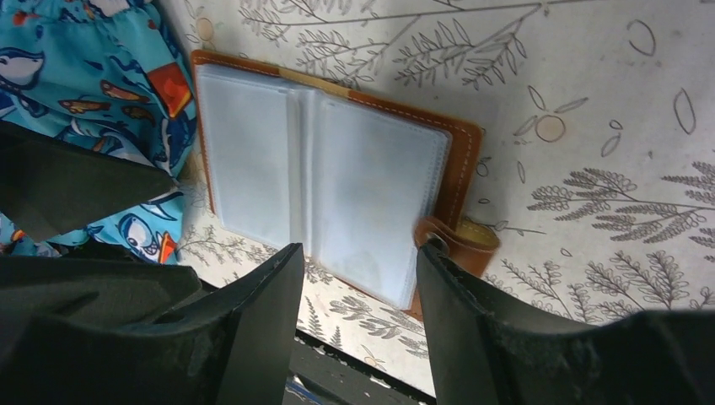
measured depth of pixel (x=197, y=215) - 0.272 m
d(pixel (x=293, y=251), pixel (x=683, y=241)) - 0.130 m
pixel (x=293, y=251) distance to camera - 0.132 m
depth to pixel (x=603, y=66) - 0.109 m
more distant of pixel (x=653, y=90) / pixel (x=85, y=52) - pixel (x=85, y=52)
spatial distance pixel (x=474, y=109) to pixel (x=197, y=215) - 0.219 m
